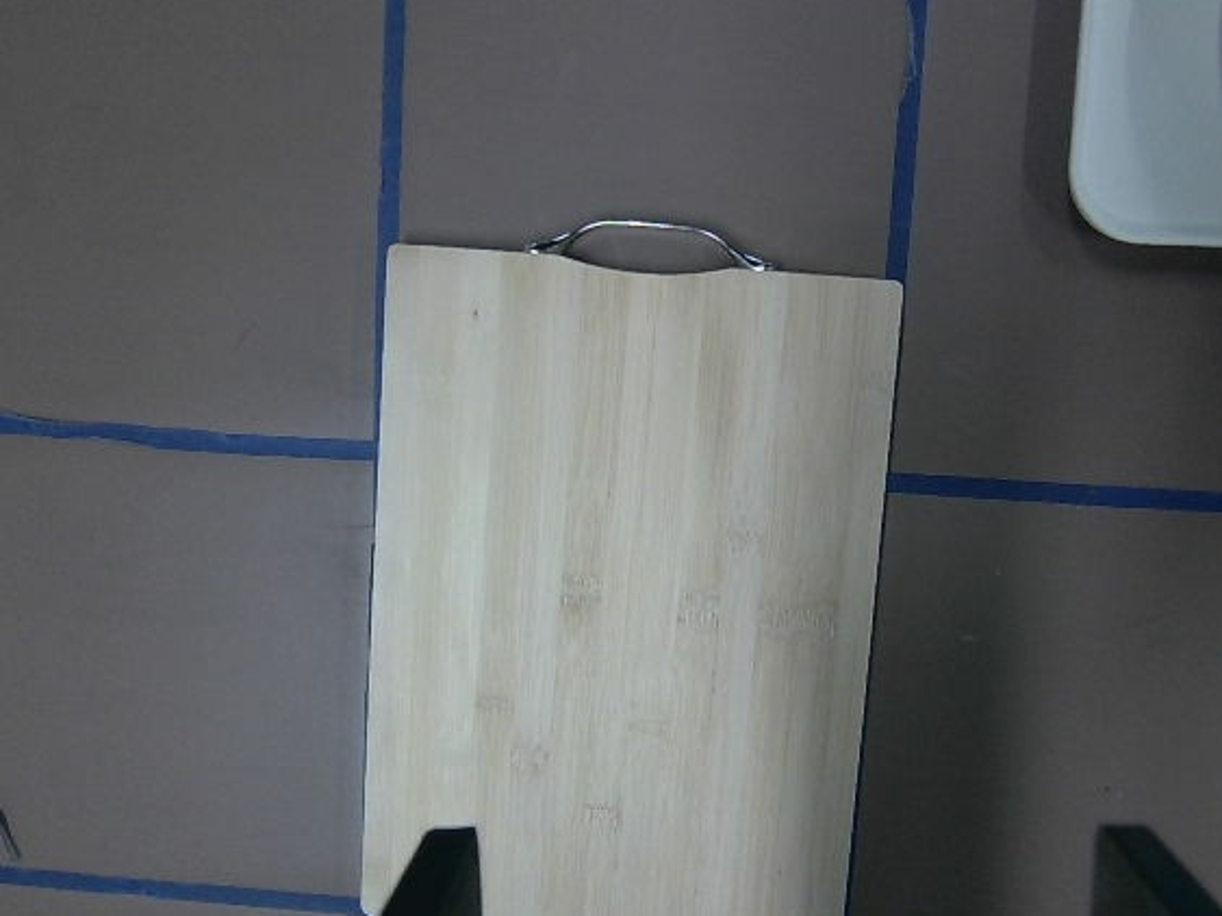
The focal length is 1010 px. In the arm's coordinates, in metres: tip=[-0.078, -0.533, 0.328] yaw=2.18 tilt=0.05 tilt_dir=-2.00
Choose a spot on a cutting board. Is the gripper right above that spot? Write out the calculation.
Cutting board: at (634, 467)
Where the gripper would land: (749, 563)
Error right in the picture ≈ -0.054 m
Error up in the picture ≈ 0.049 m
Picture right, in the arm's axes = (cos(yaw), sin(yaw)) = (cos(2.18), sin(2.18)) = (-0.572, 0.820)
Picture up, in the arm's axes = (-sin(yaw), cos(yaw)) = (-0.820, -0.572)
Move = error right * picture right + error up * picture up = -0.054 * (-0.572, 0.820) + 0.049 * (-0.820, -0.572) = (-0.009, -0.072) m
New position = tip + move = (-0.078, -0.533) + (-0.009, -0.072) = (-0.087, -0.605) m
Distance to move = sqrt((-0.009)^2 + (-0.072)^2) = 0.073 m
Lined up (within 0.02 m)? 0.073 >= 0.02, so no
